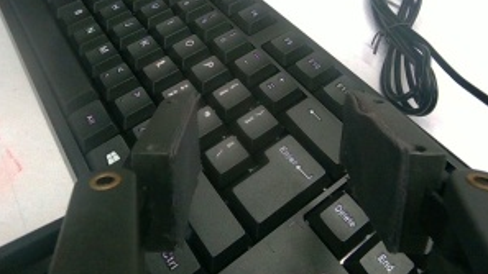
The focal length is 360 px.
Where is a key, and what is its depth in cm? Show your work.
Location: (280, 187)
Endpoints: (239, 214), (311, 157)
Apparent size = √((311 - 239)² + (214 - 157)²) = 92 px
Actual size ≈ 3.5 cm
Depth = focal length × actual size / apparent size = 360 × 3.5 / 92 = 13.7 cm
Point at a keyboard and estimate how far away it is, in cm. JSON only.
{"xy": [138, 25], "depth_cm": 19.2}
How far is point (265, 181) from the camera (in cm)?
13.5
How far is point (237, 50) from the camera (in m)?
0.177
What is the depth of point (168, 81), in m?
0.169
